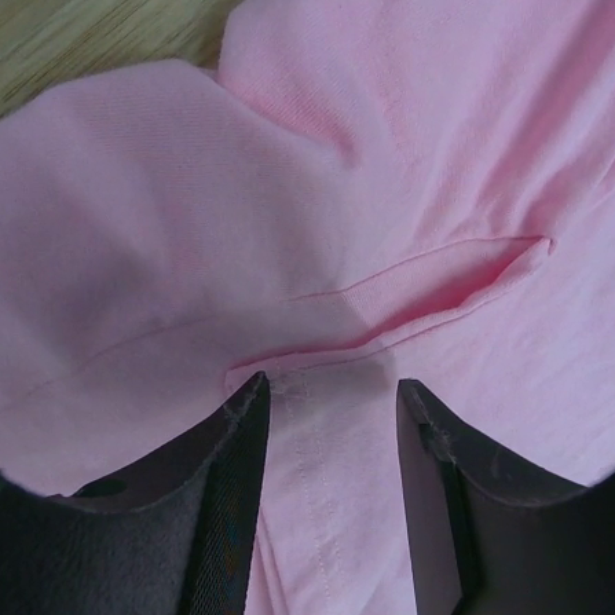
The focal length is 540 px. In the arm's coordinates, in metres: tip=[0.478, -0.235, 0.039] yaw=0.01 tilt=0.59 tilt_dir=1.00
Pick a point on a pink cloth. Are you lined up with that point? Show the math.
Pink cloth: pixel (504, 196)
Spot straight below the gripper: (321, 362)
Error right in the image ≈ 0.061 m
Error up in the image ≈ 0.045 m
Image right, in the arm's axes = (cos(yaw), sin(yaw)) = (cos(0.01), sin(0.01)) = (1.000, 0.010)
Image up, in the arm's axes = (-sin(yaw), cos(yaw)) = (-0.010, 1.000)
Move = error right · image right + error up · image up = 0.061 · (1.000, 0.010) + 0.045 · (-0.010, 1.000) = (0.061, 0.046) m
Target = tip + move = (0.478, -0.235) + (0.061, 0.046) = (0.539, -0.189) m
Distance to move = √(0.061² + 0.046²) = 0.076 m
Lined up (within 0.02 m)? 0.076 ≥ 0.02, so no
